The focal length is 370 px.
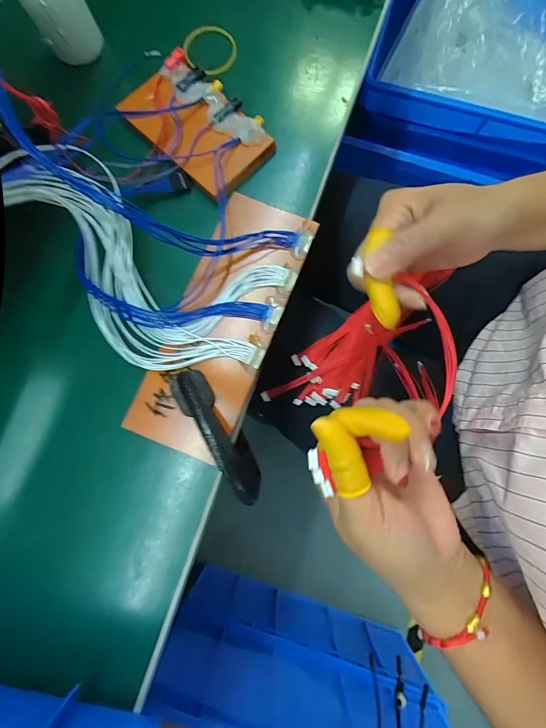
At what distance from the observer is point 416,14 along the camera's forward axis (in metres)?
0.588

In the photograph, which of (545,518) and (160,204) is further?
(160,204)

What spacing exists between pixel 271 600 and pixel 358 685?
0.866ft

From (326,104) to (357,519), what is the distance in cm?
48.5

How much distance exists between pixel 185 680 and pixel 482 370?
1.978 ft

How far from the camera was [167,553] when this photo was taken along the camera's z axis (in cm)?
27.8

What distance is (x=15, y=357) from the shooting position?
1.482 feet

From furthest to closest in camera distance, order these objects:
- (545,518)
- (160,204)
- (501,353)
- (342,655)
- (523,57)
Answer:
(342,655) > (523,57) > (501,353) > (160,204) > (545,518)

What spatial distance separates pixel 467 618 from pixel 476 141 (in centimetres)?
70.6

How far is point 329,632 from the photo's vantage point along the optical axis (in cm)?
79.6

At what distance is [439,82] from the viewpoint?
1.936 feet

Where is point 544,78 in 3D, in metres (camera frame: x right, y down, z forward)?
(0.476, -0.503, 0.595)

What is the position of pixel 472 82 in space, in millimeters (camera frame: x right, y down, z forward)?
(344, -486, 592)

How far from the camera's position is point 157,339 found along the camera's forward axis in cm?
28.1

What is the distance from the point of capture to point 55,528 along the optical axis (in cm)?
41.8

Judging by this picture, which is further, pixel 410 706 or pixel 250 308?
pixel 410 706

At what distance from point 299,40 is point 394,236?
0.293 metres

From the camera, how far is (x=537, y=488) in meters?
0.218

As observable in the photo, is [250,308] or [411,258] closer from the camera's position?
[411,258]

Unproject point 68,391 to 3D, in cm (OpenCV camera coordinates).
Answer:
(-24.9, 3.0, 47.7)

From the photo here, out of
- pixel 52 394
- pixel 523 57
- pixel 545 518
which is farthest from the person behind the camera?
pixel 523 57

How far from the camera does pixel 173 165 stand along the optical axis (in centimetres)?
29.4
